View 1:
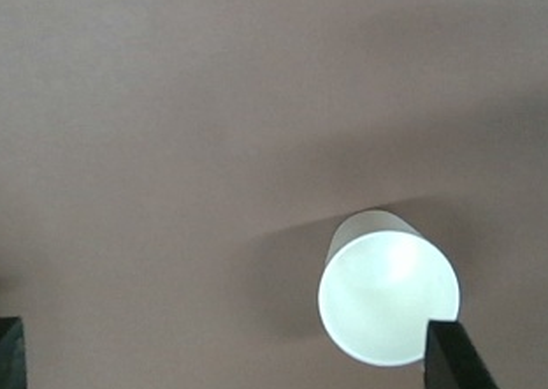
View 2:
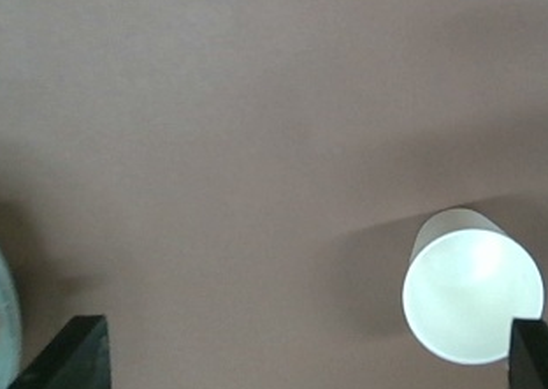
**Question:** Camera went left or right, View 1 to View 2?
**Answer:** left

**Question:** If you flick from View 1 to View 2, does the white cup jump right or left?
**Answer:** right

